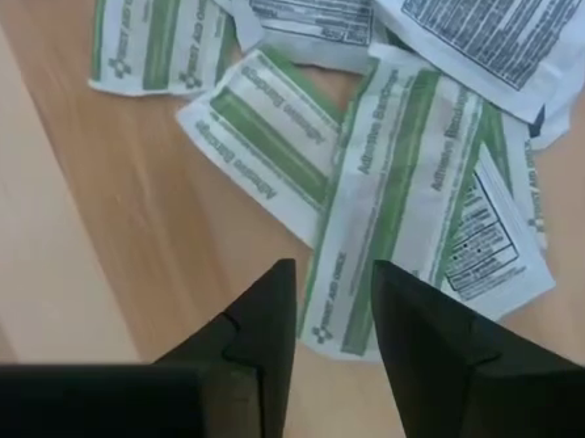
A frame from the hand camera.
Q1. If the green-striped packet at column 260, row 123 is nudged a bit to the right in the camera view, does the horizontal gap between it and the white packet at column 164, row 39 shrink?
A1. no

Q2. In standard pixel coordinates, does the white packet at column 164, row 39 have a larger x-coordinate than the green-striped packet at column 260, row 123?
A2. no

